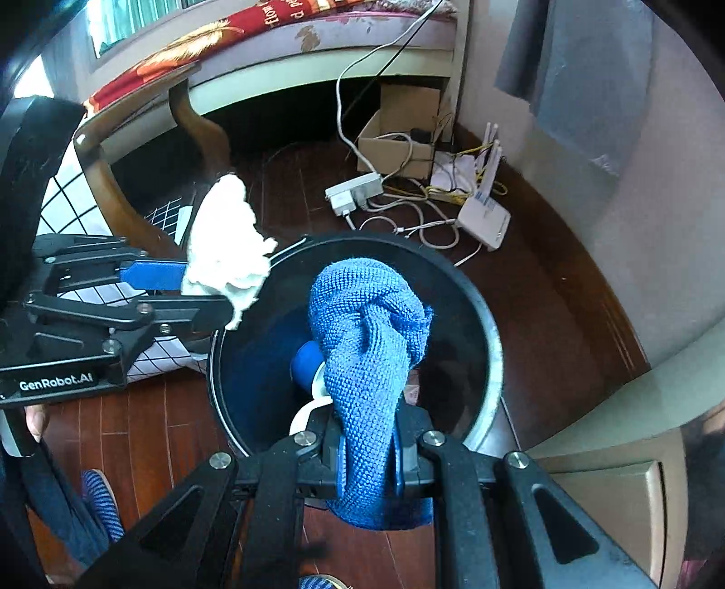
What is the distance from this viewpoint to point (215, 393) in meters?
0.186

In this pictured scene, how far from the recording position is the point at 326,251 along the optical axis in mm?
269

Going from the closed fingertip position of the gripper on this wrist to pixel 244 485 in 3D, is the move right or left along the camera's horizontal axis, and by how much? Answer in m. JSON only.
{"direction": "left", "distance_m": 0.034}

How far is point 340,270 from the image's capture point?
11.5 cm

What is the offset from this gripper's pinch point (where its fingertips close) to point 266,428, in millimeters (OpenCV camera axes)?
(-98, 78, 114)

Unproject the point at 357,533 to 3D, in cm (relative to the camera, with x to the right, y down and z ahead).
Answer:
(-1.2, 33.0, 31.6)

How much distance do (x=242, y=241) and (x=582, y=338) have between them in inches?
24.08

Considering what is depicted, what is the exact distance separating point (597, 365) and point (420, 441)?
575 millimetres

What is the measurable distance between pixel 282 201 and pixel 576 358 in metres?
0.782

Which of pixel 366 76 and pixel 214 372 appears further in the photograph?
pixel 366 76

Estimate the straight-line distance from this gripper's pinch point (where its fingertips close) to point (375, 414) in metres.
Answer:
0.052

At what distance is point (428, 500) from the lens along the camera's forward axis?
0.070 m

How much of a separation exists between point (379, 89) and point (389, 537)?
1124mm

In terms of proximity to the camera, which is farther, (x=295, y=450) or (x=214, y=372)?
(x=214, y=372)

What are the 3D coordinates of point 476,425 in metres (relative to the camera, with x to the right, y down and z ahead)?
(0.077, 0.079, 0.172)

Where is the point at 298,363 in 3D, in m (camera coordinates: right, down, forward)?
(-0.086, 0.065, 0.343)

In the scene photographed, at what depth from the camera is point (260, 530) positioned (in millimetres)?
41

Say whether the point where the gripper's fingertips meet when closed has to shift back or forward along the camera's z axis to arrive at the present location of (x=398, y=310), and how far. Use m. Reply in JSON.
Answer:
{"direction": "back", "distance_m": 0.021}

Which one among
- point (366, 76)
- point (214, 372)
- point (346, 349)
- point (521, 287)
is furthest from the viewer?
point (366, 76)

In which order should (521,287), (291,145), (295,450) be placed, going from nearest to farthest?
(295,450) → (521,287) → (291,145)

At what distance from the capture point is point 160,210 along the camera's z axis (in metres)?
0.573

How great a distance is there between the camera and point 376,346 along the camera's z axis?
93 millimetres

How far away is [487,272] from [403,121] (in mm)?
580

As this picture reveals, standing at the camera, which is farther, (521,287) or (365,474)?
(521,287)

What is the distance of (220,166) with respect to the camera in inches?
23.31

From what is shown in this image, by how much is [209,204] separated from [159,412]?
0.513m

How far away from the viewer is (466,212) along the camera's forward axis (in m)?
0.549
